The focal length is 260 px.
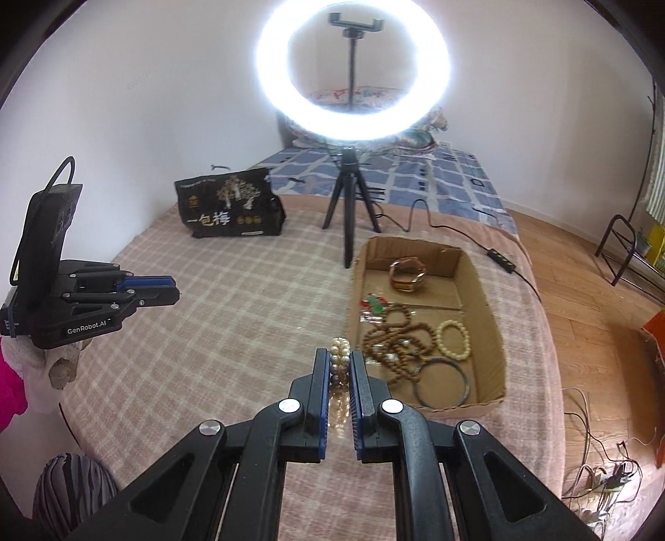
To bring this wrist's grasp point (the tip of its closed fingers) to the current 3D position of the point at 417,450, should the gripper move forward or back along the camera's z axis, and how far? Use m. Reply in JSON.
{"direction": "back", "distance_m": 0.076}

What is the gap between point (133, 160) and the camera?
1.521 feet

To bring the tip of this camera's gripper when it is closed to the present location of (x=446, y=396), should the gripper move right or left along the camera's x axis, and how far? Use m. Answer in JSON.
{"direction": "right", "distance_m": 0.128}

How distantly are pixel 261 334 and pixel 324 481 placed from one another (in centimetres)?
20.7

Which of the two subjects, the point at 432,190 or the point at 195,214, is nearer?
the point at 195,214

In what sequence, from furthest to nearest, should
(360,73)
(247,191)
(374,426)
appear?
(360,73) > (247,191) > (374,426)

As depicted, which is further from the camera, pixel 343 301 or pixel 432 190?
pixel 432 190

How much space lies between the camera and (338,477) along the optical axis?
0.205m

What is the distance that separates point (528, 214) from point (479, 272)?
1507 mm

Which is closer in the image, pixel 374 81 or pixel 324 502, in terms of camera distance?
pixel 324 502

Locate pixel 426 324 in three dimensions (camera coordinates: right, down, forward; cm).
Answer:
(12.5, 4.8, 33.0)

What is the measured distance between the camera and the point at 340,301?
14.94 inches

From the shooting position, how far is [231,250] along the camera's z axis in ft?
1.578

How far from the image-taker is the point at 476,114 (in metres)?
1.085

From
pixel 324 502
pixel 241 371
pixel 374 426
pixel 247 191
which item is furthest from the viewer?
pixel 247 191

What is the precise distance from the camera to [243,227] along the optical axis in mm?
503

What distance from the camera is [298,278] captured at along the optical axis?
0.416 meters

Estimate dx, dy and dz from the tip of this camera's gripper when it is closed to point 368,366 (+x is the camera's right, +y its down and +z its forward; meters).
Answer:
(0.040, 0.055, 0.162)

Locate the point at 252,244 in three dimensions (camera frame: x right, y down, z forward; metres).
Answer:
(-0.166, -0.089, 0.494)

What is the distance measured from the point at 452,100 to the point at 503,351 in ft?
5.088

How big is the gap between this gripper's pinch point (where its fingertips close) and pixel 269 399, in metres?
0.184

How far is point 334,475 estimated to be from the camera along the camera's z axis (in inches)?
8.15

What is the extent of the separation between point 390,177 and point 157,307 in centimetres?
79.9

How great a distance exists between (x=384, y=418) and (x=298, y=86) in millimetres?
1535

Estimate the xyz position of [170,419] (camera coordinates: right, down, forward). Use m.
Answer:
(-0.205, 0.163, 0.240)

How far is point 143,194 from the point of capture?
1.769 ft

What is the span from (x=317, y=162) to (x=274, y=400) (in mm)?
914
